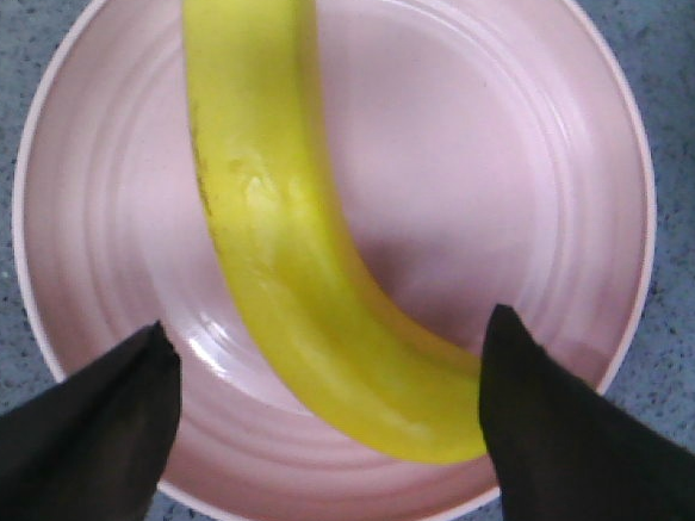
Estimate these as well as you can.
Input: Need the closer of the surface at <32, 436> and the surface at <105, 321> to the camera.
A: the surface at <32, 436> B: the surface at <105, 321>
Output: A
Input: Find how much deeper the surface at <391, 491> is than the surface at <72, 419> in this image.
A: 111 millimeters B: 66 millimeters C: 39 millimeters D: 23 millimeters
Output: A
Input: How far does the camera sit from the surface at <255, 124>?
A: 155 millimeters B: 78 millimeters C: 39 millimeters
Output: A
Input: For this image, determine the depth of the surface at <496, 66>.
A: 94 millimeters B: 203 millimeters
Output: B
Input: Judging from the image, how far is the surface at <391, 491> from the surface at <105, 321>?
A: 68 millimeters B: 106 millimeters
Output: B
Input: What's the depth of the surface at <261, 502> in this frame?
A: 124 millimeters B: 84 millimeters C: 182 millimeters
Output: C
